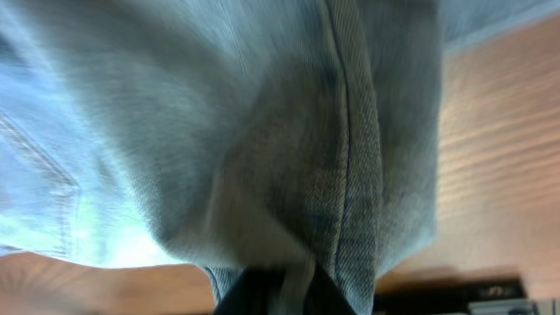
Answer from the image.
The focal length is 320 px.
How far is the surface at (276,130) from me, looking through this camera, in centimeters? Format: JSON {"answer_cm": 14.0}
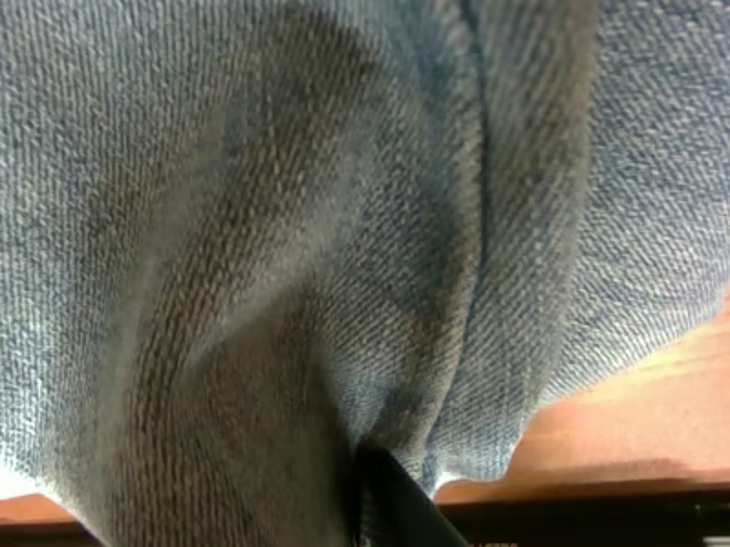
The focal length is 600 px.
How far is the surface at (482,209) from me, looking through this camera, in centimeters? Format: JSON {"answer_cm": 8.8}
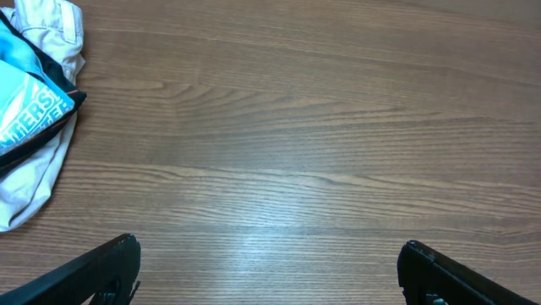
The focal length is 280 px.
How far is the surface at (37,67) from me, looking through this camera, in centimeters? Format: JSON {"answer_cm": 26.0}
